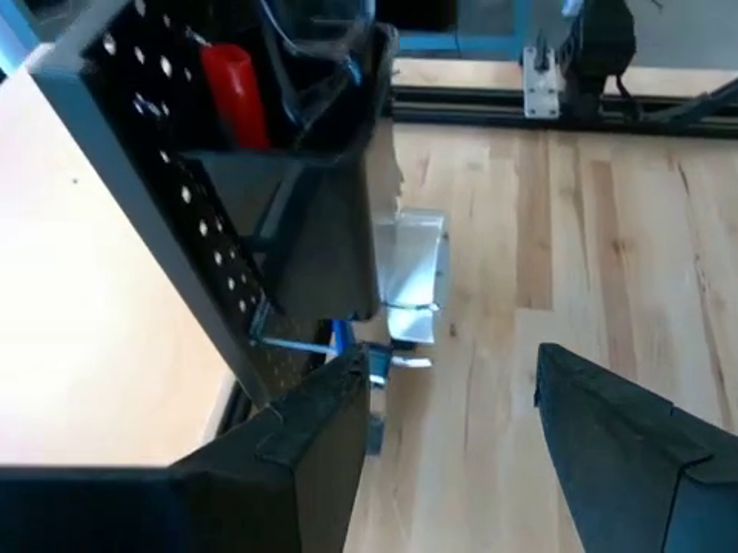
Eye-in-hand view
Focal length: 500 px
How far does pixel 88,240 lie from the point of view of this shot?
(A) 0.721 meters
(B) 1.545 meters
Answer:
A
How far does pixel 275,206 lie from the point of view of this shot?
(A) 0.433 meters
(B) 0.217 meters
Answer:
B
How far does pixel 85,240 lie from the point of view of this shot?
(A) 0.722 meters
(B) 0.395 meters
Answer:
A
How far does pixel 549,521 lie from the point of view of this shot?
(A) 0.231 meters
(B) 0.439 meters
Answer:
B
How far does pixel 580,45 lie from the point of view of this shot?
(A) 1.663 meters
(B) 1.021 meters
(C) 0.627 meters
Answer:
C
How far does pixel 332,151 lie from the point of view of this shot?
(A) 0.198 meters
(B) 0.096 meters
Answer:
A
